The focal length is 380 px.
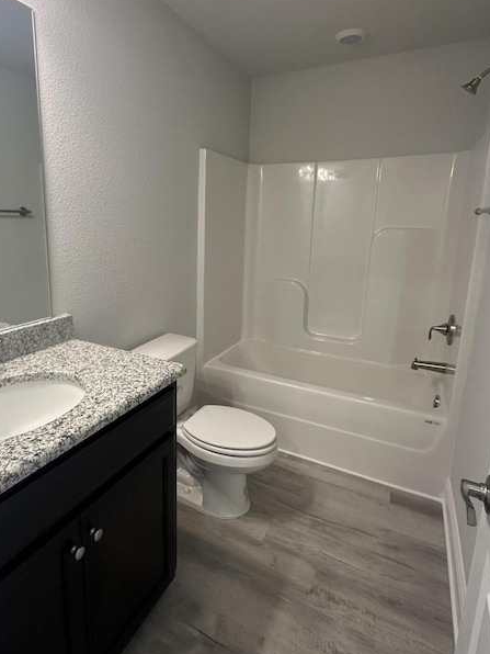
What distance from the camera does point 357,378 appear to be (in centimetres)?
285

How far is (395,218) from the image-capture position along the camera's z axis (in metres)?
2.59

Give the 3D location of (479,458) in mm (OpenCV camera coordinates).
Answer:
(835, 462, 1532)

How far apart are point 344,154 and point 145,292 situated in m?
1.74

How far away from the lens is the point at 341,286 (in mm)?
2840

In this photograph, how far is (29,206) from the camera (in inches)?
49.1

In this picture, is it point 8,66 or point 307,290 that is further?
point 307,290

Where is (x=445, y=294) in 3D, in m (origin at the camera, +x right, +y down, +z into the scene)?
(1.26, -0.23, 2.58)

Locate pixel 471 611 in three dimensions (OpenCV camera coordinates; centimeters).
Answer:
(45, 57, 89)

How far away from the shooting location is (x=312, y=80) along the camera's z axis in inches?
100

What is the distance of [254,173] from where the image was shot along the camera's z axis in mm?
2840

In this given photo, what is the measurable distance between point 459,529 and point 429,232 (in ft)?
5.47

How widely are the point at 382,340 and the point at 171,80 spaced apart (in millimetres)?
2132

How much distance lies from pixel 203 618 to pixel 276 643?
260 mm

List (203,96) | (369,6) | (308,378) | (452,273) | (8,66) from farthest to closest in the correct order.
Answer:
(308,378) → (452,273) → (203,96) → (369,6) → (8,66)

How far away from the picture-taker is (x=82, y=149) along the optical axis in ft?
4.55

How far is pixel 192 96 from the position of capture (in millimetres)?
2017

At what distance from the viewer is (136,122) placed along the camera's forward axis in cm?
164

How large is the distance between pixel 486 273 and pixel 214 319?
155 cm

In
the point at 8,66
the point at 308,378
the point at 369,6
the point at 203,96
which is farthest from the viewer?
the point at 308,378

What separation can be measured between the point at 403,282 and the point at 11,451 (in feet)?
8.19

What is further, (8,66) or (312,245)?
(312,245)
